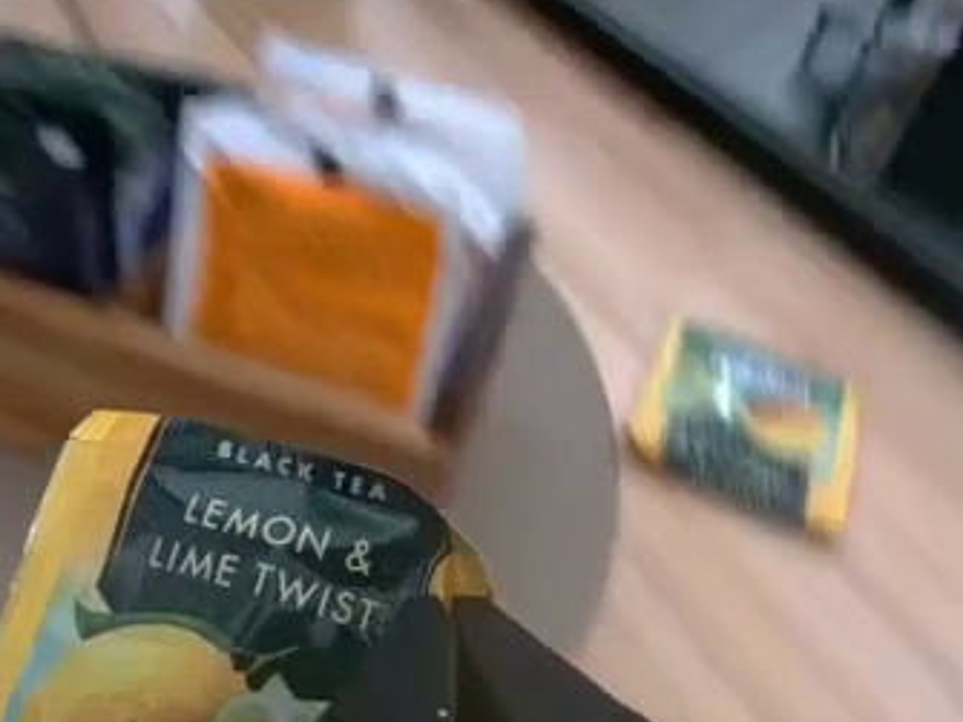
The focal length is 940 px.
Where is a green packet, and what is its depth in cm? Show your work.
Pixel: (743, 418)
Opposite edges: (647, 383), (852, 467)
Span in the image = √((852 - 647)² + (467 - 383)²) = 222 px
Physical span ≈ 6.5 cm
Distance = focal length · physical span / span in the image = 940 · 6.5 / 222 = 27.5 cm
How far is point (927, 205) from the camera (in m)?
2.04
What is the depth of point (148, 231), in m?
0.21
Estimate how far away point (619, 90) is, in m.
0.45
